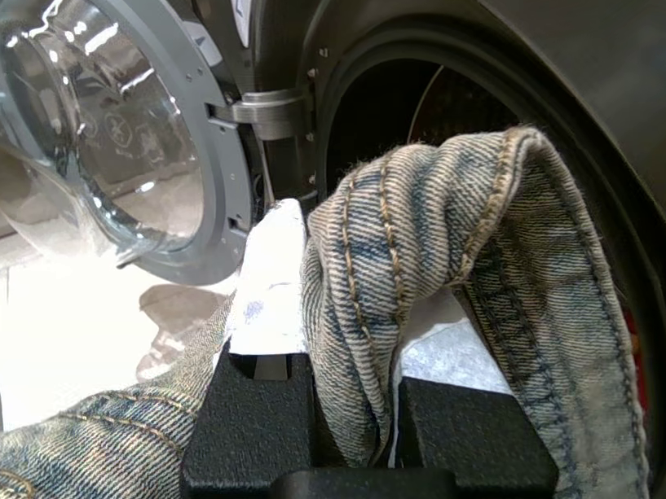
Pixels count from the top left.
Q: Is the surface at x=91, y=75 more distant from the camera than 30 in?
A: no
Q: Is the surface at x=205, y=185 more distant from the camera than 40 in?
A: no
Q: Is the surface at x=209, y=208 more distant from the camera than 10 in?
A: yes
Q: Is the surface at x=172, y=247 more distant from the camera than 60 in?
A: no
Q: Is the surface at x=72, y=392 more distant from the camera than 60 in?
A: no
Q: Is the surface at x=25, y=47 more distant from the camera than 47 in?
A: no
